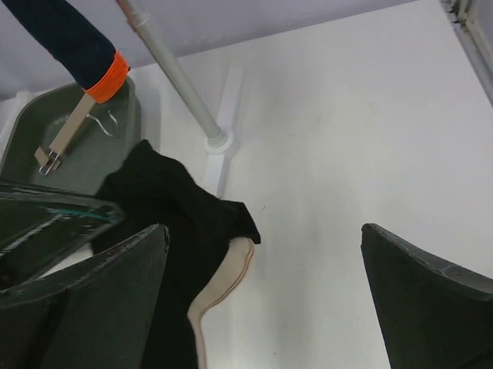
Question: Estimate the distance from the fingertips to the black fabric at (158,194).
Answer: The fingertips are 4.3 in from the black fabric at (158,194).

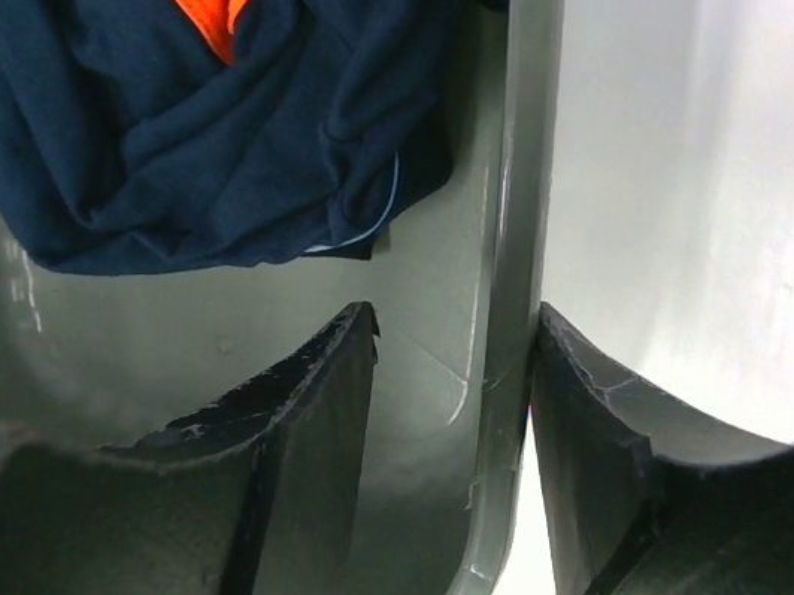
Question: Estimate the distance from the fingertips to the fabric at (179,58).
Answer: The fingertips are 3.7 in from the fabric at (179,58).

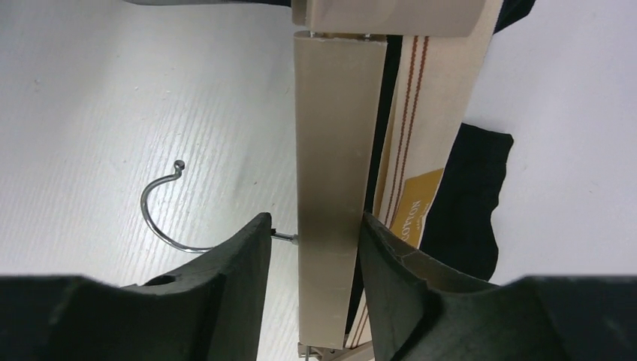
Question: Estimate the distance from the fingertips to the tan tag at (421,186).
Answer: The fingertips are 2.0 in from the tan tag at (421,186).

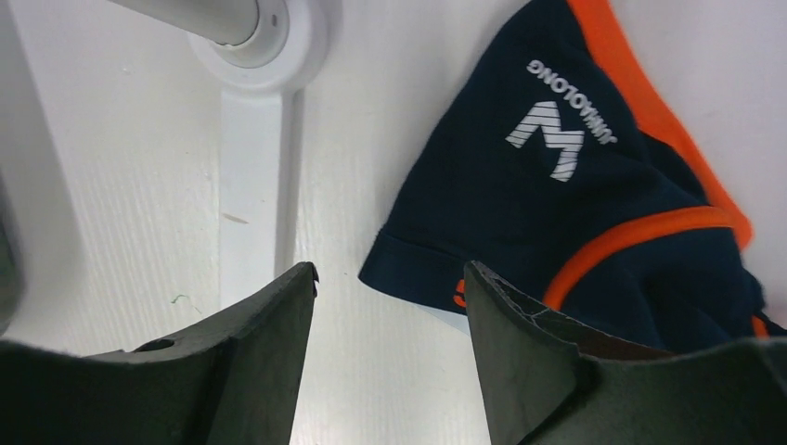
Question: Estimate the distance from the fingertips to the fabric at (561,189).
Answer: The fingertips are 3.9 in from the fabric at (561,189).

